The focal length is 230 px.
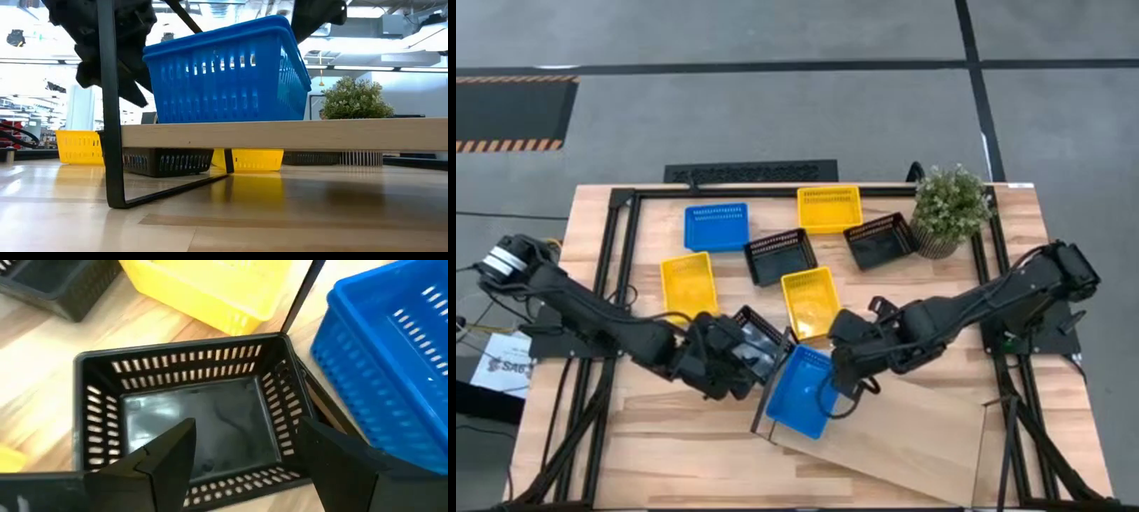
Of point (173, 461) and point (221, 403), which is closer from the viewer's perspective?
point (173, 461)

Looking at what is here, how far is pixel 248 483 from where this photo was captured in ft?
0.52

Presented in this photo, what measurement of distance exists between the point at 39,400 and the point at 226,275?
226mm

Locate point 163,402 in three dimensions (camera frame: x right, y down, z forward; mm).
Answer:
(-55, 12, 200)

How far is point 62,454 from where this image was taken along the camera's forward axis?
0.575 ft

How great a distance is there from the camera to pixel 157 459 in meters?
0.07

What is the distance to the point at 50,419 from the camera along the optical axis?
0.600 ft

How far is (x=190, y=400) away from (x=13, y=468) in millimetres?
139

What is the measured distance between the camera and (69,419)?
185 mm

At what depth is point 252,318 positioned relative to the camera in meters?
0.19

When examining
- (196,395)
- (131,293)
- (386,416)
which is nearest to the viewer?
(386,416)

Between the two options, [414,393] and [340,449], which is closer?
[340,449]

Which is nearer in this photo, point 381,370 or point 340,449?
point 340,449

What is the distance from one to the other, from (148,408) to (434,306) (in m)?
0.25

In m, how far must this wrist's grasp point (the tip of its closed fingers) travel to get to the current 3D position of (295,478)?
0.07

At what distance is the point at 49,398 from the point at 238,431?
0.16m

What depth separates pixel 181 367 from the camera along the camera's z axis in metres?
0.18

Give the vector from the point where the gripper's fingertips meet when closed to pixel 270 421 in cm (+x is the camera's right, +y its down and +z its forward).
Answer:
(3.0, 1.1, 9.7)

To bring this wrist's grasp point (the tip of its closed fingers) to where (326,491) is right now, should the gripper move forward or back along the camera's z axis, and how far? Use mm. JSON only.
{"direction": "back", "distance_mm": 28}

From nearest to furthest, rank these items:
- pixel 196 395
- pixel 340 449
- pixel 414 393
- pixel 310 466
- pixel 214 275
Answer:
1. pixel 340 449
2. pixel 310 466
3. pixel 414 393
4. pixel 196 395
5. pixel 214 275

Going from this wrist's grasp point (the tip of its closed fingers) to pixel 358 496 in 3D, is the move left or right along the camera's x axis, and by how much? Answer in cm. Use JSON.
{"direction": "right", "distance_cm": 2.8}

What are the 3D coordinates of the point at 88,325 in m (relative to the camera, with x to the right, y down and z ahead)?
(-0.134, -0.061, 0.217)

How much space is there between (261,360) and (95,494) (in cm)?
17.8

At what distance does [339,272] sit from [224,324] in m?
0.20

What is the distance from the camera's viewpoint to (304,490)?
193 millimetres

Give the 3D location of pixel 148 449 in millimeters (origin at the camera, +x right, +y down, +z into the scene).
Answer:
(-25, 20, 72)

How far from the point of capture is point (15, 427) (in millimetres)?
177
